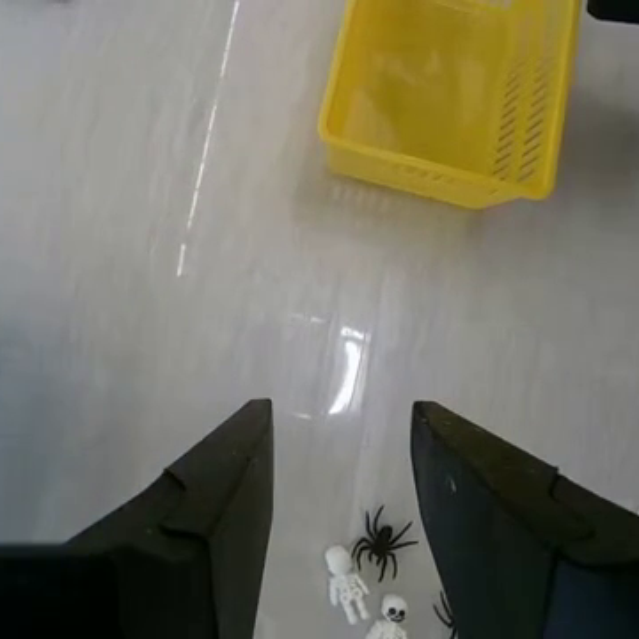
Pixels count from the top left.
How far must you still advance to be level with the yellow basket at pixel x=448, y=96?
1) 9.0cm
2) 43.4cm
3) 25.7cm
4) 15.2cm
3)
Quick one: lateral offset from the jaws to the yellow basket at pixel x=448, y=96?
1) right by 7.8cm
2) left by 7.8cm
1)
